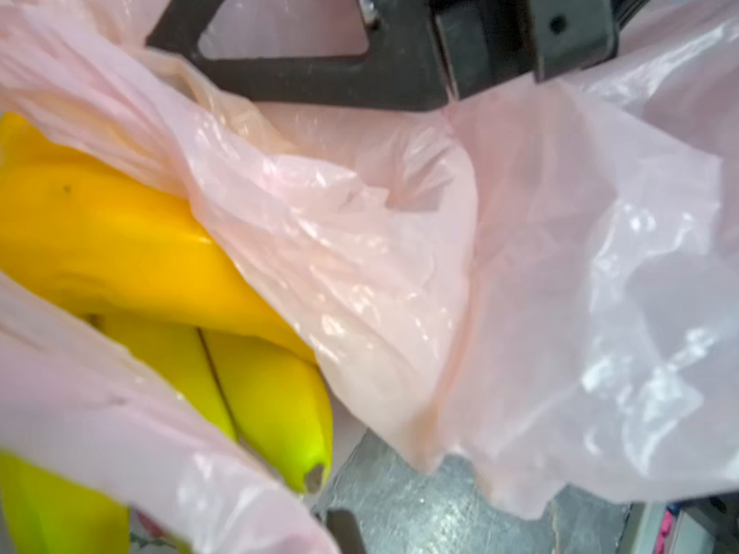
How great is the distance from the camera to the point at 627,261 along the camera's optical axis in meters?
0.083

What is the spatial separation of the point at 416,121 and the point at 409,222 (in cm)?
2.4

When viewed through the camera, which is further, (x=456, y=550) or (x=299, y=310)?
(x=456, y=550)

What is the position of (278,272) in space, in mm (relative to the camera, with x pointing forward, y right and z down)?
(83, -17, -1)

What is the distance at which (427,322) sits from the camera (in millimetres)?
86

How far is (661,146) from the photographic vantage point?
3.53 inches

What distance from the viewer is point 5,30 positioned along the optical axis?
0.079 m

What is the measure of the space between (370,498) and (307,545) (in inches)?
6.26

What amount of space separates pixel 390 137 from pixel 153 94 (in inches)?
1.87

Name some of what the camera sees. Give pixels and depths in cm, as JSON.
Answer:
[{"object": "banana", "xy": [101, 242], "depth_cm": 7.9}]

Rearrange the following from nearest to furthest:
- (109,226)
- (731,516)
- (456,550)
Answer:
1. (109,226)
2. (456,550)
3. (731,516)

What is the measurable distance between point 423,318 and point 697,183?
5.2cm

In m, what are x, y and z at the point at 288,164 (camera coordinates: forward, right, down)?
(0.088, -0.016, -0.020)

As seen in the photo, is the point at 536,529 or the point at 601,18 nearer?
the point at 601,18

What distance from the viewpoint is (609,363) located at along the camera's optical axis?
0.258 feet

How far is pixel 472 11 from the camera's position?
0.306ft

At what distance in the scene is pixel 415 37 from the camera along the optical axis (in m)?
0.092

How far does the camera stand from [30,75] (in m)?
0.080
